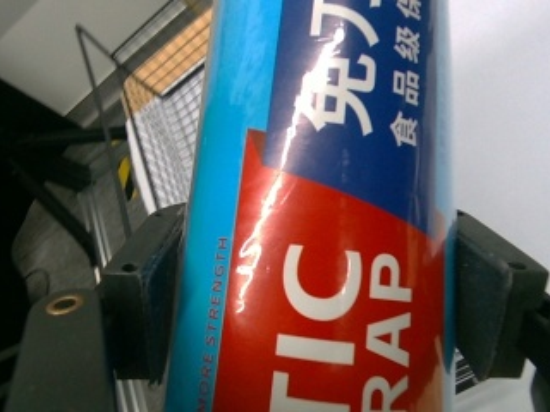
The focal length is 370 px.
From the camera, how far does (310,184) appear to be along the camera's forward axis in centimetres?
6.4

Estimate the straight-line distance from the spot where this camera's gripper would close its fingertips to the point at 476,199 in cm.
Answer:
18.9

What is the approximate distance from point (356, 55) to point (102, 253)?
4.069 ft

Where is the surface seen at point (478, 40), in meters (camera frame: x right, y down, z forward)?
(0.154, -0.126, 0.284)

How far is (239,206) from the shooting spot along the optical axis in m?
0.067

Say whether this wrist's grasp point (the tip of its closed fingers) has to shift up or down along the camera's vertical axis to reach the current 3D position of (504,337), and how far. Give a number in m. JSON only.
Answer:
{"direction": "down", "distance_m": 0.018}

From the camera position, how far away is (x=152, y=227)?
0.276 feet

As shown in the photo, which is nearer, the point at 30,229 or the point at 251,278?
the point at 251,278

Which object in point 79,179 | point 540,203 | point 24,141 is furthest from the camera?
point 79,179

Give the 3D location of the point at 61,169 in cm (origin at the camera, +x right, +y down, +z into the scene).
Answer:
(-70.4, -12.1, 120.5)

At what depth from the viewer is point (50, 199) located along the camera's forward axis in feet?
3.728

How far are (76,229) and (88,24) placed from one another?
66.4 cm

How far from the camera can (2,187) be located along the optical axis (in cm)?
116.2

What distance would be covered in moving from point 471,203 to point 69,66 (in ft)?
4.673

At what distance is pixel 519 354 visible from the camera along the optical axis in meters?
0.073

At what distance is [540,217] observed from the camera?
9.19 inches

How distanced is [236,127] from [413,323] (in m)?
0.047

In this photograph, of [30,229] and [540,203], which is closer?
[540,203]

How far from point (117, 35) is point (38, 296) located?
0.923 meters

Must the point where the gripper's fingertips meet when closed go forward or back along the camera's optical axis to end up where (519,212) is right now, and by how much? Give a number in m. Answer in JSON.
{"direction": "forward", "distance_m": 0.125}

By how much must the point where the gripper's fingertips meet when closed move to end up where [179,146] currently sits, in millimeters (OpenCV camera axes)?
(-105, -68, 267)

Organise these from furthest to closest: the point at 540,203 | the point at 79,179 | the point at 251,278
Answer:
the point at 79,179, the point at 540,203, the point at 251,278

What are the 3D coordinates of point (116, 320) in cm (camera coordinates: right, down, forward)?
(-3.0, 2.2, 7.0)

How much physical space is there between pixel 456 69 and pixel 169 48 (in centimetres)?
31.6

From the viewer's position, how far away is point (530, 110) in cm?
25.4

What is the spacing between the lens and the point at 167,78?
1.388ft

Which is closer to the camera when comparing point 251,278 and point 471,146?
point 251,278
